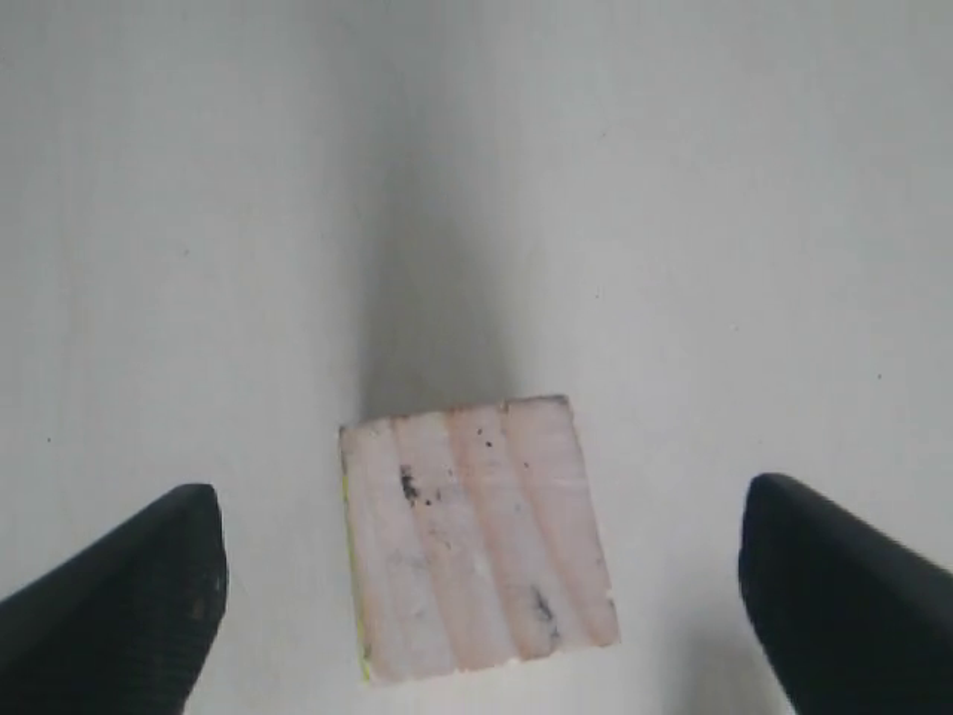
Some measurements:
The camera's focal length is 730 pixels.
How far is the top cube seen at 478,535 beyond where the jaws currently end, along the gripper axis in inches? Just the number.

0.8

Does the ray from the fingers go within 1.1 inches of the top cube seen at 478,535? True or false?

true

